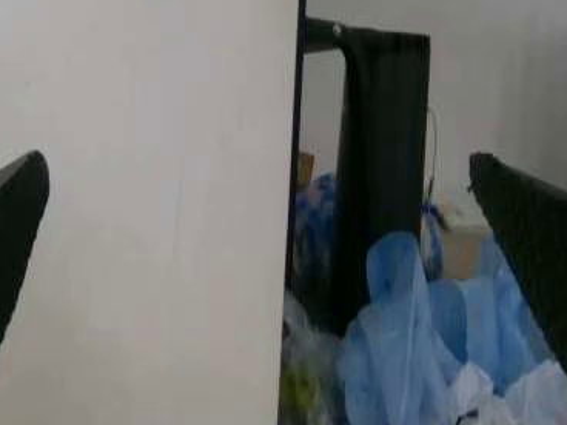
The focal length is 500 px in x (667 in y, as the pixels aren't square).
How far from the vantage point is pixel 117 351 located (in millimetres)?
495

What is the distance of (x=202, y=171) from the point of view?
1.663 ft

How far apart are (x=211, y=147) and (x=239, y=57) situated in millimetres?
75

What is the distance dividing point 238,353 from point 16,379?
225 millimetres

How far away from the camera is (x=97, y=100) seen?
0.46m

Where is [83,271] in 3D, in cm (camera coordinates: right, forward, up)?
(-19.5, 47.0, -4.4)

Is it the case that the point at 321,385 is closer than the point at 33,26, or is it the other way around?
the point at 33,26

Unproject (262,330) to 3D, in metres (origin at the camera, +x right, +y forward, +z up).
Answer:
(-0.025, 0.559, -0.096)

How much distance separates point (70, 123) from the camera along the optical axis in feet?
1.47

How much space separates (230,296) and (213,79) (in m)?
0.17

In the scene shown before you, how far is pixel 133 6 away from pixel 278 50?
0.15 metres

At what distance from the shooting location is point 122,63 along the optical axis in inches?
18.10

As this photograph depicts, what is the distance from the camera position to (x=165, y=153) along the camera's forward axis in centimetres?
48.9

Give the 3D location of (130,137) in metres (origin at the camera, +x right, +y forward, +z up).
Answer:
(-0.150, 0.472, 0.054)

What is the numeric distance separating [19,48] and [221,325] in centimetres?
29.0

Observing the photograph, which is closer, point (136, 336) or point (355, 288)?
point (136, 336)

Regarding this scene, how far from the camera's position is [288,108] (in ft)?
1.76

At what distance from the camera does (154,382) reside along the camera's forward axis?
51.5 centimetres

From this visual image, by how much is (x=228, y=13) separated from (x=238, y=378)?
29.1cm

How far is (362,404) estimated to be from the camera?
2.365 feet

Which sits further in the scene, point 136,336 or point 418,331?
point 418,331
